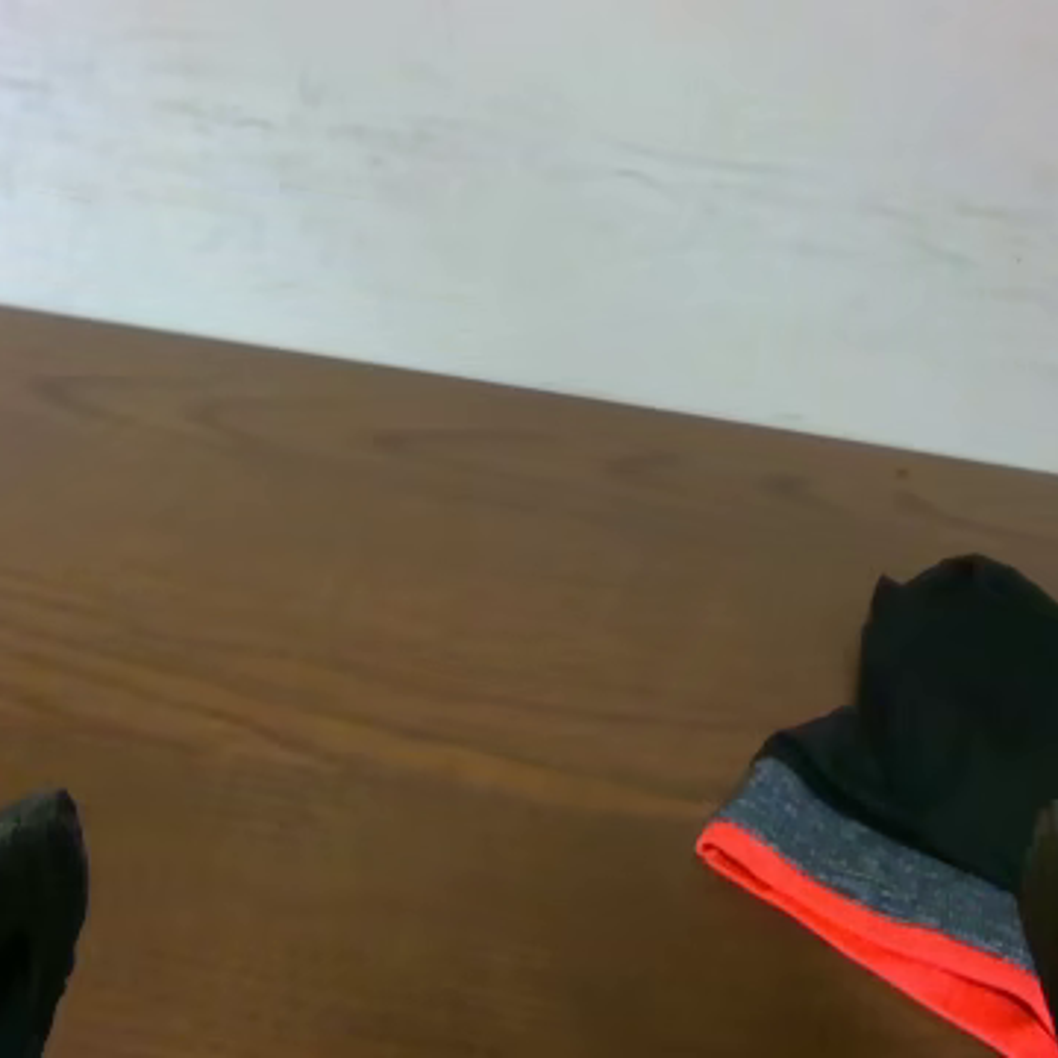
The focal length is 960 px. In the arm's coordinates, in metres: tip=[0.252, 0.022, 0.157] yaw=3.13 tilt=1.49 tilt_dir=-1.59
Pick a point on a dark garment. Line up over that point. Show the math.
Dark garment: pixel (1035, 700)
Going straight down, the gripper lands: below the image
Gap right in the image ≈ 0.180 m
Gap up in the image ≈ 0.198 m
Image right, in the arm's axes = (cos(yaw), sin(yaw)) = (cos(3.13), sin(3.13)) = (-1.000, 0.012)
Image up, in the arm's axes = (-sin(yaw), cos(yaw)) = (-0.012, -1.000)
Move = gap right × image right + gap up × image up = 0.180 × (-1.000, 0.012) + 0.198 × (-0.012, -1.000) = (-0.182, -0.196) m
Goal = tip + move = (0.252, 0.022) + (-0.182, -0.196) = (0.070, -0.174) m
Length of the move = √((-0.182)² + (-0.196)²) = 0.267 m
Lined up before moving (within 0.02 m)? 0.267 ≥ 0.02, so no
